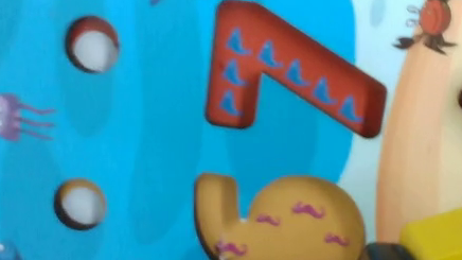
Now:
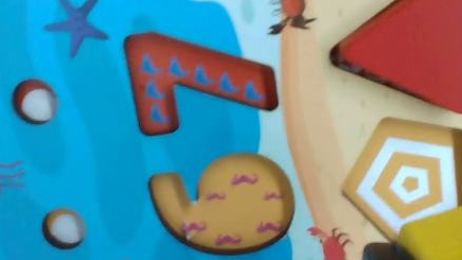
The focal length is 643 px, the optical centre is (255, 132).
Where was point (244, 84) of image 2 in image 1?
[343, 97]
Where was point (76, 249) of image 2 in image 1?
[87, 233]
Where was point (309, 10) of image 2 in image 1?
[452, 31]
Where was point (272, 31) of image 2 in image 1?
[399, 44]
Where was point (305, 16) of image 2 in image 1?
[445, 38]
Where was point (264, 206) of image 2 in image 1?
[322, 249]
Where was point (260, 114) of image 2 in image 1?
[353, 138]
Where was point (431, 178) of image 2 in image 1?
out of view
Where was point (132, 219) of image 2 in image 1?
[163, 217]
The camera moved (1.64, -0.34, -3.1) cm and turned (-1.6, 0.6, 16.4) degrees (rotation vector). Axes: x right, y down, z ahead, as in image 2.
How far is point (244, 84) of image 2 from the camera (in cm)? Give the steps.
Same point in image 1: (343, 97)
Lens distortion: small
With the camera's turn undone = (343, 97) rotated by (1.6, -0.6, -16.4) degrees = (320, 57)
Disparity in x = 320 − 244 = 76 px
Pixels from centre = 320 − 255 = 65 px
Depth = (focal length × move right − pixels from centre × move ahead) ÷ disparity = (643 × 1.64 − 65 × (-3.1)) ÷ 76 = (1054.52 − (-201.5)) ÷ 76 = 1256.02 ÷ 76 = 16.5 cm
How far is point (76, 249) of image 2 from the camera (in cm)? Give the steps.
Same point in image 1: (87, 233)
Lens distortion: small
With the camera's turn undone = (87, 233) rotated by (1.6, -0.6, -16.4) degrees = (113, 259)
Disparity in x = 113 − 76 = 37 px
Pixels from centre = 113 − 255 = -142 px
Depth = (focal length × move right − pixels from centre × move ahead) ÷ disparity = (643 × 1.64 − (-142) × (-3.1)) ÷ 37 = (1054.52 − 440.2) ÷ 37 = 614.32 ÷ 37 = 16.6 cm
